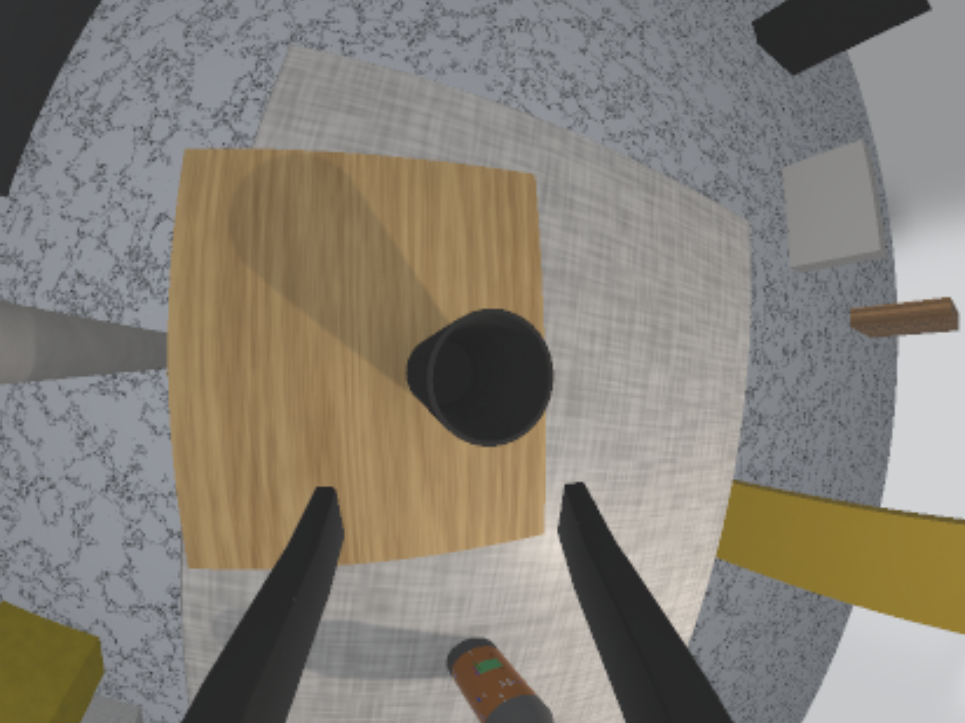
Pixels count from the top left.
In the wrist camera image, the vertical offset of the bottle at (509, 707) from the gripper's pointing line is 0.21 meters down.
The cup at (483, 377) lies to the gripper's right.
The along-axis distance from the fingertips to the cup at (483, 377) works out to 0.17 meters.
The lateral correction needed for the bottle at (509, 707) is to the right.
To aim the arm at pixel (495, 675), jog it 0.03 meters right and 0.22 meters down.
With respect to the fingers, pixel (659, 492) is located on the right.
Distance from the claw tips to pixel (296, 464) is estimated at 0.18 meters.
